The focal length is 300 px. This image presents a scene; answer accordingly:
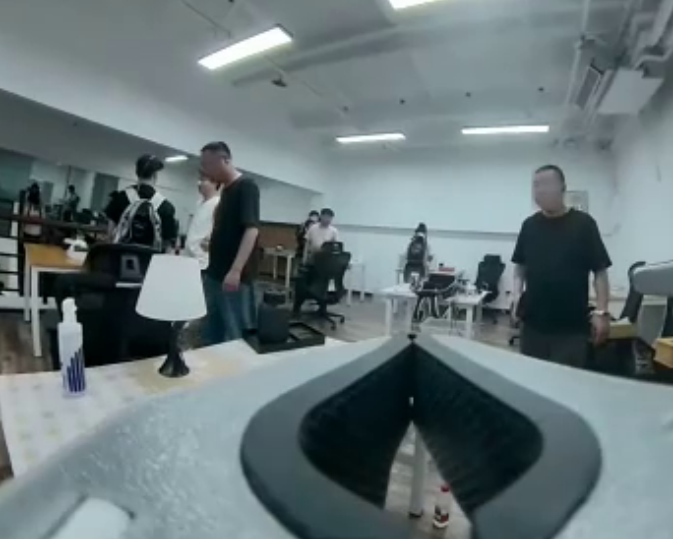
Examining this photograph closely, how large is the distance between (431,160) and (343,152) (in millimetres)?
2060

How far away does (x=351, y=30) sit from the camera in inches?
108.66

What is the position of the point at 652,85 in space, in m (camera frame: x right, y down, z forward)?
(2.957, -1.607, 1.434)

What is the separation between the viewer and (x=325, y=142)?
6.206 m

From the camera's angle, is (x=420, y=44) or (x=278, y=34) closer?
(x=278, y=34)

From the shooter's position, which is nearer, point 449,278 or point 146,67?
point 449,278

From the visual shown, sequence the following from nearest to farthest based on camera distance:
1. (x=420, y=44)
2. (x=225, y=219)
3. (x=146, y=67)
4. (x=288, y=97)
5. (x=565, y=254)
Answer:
(x=565, y=254) < (x=225, y=219) < (x=420, y=44) < (x=146, y=67) < (x=288, y=97)

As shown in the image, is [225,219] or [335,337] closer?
[225,219]

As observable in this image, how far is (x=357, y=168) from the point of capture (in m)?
6.113

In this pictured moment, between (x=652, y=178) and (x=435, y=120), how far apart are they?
334.4 cm

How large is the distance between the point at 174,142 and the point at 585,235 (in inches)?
179.39

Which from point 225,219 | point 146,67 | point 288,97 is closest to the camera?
point 225,219

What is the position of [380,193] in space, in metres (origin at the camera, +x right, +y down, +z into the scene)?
(0.867, -1.521, 5.877)

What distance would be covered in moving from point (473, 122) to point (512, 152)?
1.125 meters

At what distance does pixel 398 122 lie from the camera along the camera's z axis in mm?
4343

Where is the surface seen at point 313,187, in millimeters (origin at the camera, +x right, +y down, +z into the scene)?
(-510, -1675, 6162)

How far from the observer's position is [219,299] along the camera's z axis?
2.016 m

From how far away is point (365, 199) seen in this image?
19.938 feet

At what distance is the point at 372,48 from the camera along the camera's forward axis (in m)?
2.754

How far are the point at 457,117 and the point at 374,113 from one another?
1450mm

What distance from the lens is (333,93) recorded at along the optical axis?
14.038 feet

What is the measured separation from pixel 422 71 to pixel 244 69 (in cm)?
263.3

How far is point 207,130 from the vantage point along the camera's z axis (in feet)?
13.346
